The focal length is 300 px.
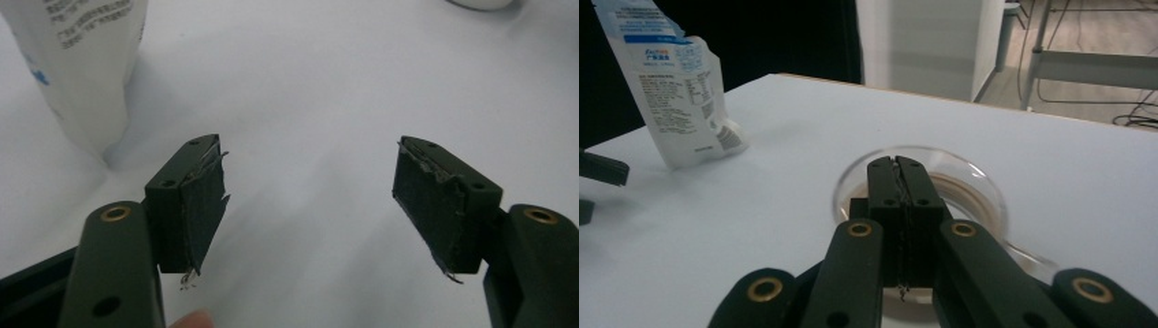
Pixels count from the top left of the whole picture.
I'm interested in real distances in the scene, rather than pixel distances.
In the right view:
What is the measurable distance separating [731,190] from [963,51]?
157.8 centimetres

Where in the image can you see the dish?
(981,186)

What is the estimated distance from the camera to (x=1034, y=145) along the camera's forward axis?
34.9 centimetres

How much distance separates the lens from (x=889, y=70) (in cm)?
182.7

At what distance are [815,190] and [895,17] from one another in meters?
1.590

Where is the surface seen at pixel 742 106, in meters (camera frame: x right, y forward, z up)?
(-0.212, 0.501, 0.100)

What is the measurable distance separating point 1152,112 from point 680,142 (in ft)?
7.373

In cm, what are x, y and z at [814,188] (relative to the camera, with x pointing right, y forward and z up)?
(-5.6, 31.4, -2.4)

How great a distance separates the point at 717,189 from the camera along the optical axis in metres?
0.323

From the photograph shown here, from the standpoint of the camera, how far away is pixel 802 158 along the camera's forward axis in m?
0.361

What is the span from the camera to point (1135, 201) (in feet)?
0.869

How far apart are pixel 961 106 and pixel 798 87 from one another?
29.8cm

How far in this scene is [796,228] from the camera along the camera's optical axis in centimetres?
26.8

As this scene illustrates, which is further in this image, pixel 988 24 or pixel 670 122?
pixel 988 24

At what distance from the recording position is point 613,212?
0.301 metres

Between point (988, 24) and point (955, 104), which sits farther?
point (988, 24)

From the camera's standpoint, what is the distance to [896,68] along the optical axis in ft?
5.929
